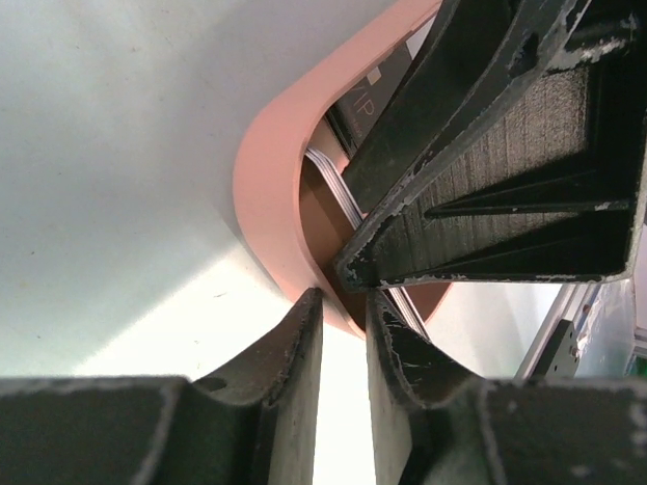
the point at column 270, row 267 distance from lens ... 16.1 cm
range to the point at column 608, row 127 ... 10.2 cm
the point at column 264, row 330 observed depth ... 18.1 cm
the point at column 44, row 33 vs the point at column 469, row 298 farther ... The point at column 469, row 298
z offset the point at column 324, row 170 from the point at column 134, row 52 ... 2.6 cm
